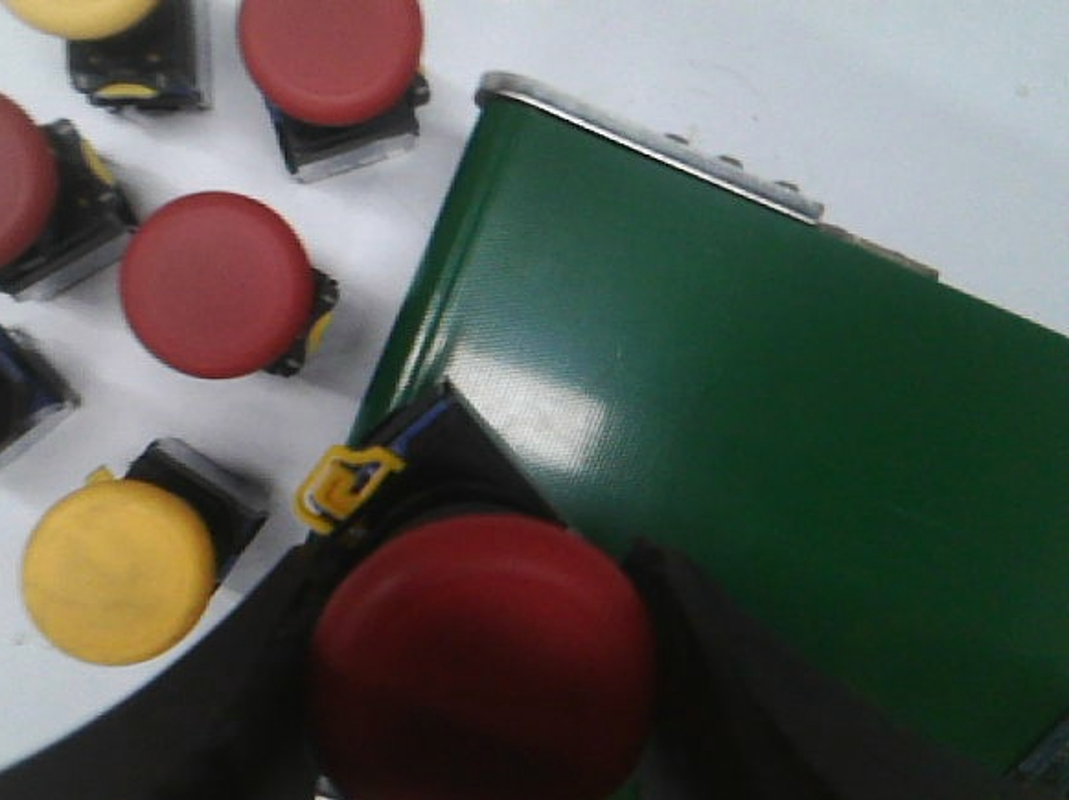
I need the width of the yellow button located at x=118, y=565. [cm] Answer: 4cm.
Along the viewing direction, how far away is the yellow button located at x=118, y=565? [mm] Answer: 185mm.
